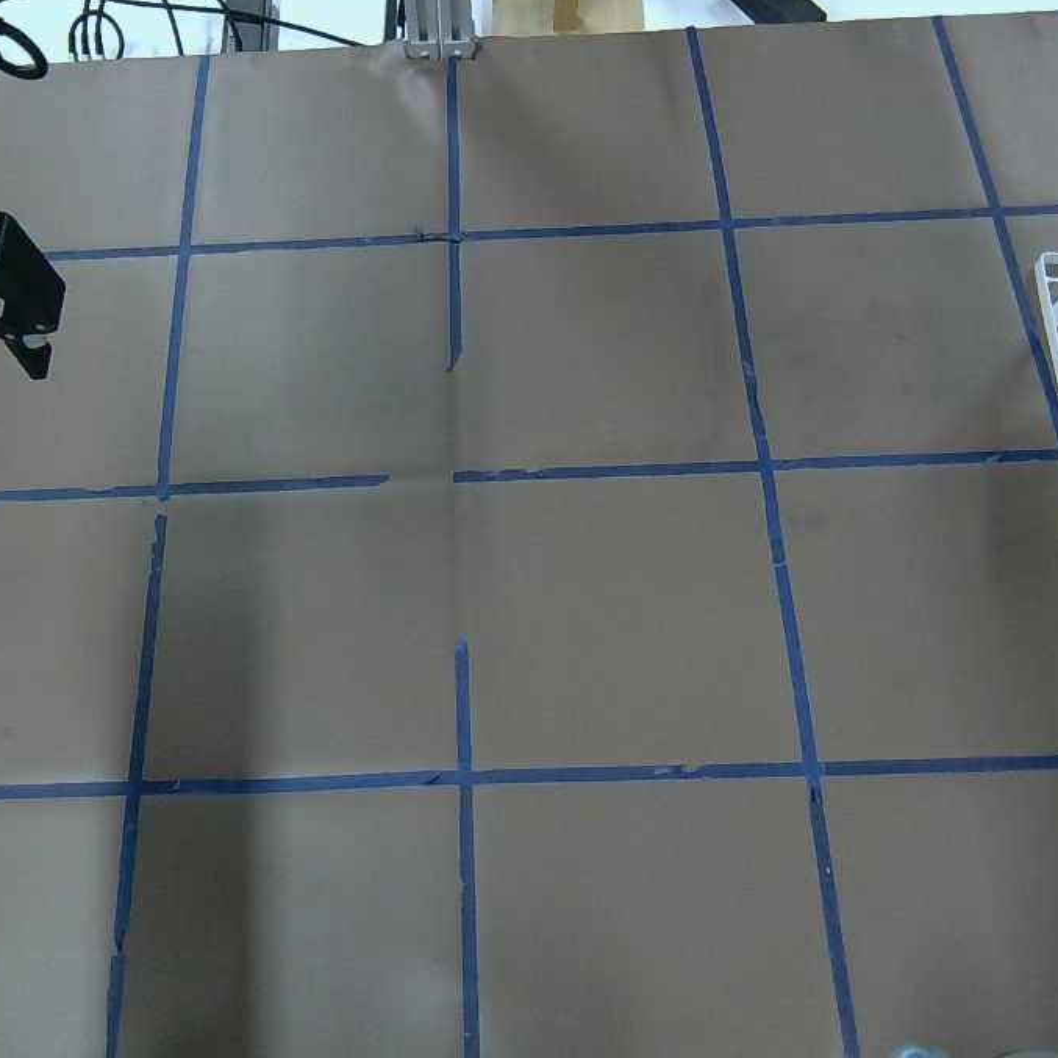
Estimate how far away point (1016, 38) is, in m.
1.041
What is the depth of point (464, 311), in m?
0.946
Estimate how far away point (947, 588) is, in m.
0.825
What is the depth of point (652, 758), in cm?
78.3
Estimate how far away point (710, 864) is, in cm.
75.1
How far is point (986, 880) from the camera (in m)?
0.740
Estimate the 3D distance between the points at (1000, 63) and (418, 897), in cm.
92.1
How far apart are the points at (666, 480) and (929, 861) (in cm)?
32.8
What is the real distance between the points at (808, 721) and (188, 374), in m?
0.572
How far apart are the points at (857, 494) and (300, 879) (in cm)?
51.3
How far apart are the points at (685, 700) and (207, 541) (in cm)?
39.0
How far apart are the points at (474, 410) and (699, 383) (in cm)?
18.8
